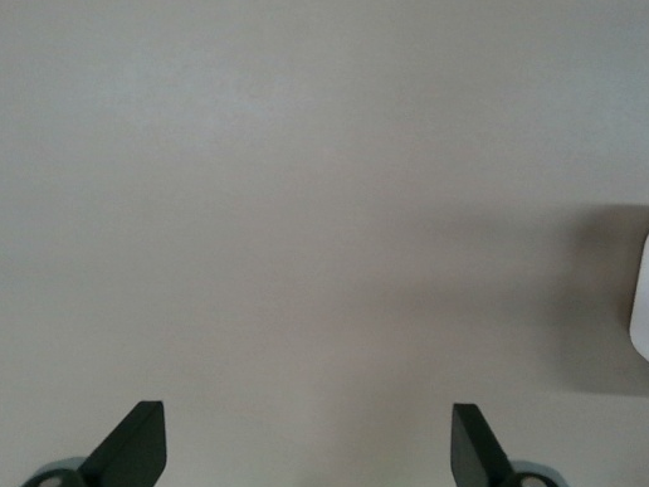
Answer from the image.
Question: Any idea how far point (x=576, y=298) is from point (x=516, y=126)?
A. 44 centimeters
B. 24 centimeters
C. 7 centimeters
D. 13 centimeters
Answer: B

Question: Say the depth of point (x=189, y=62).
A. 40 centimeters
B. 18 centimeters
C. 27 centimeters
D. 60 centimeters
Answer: D

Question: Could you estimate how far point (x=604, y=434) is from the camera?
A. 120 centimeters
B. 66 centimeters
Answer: B

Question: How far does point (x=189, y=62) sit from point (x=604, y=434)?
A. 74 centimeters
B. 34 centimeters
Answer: A

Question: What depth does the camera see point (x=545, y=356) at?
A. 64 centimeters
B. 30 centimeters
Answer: A

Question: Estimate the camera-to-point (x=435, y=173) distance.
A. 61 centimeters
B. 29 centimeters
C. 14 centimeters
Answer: A

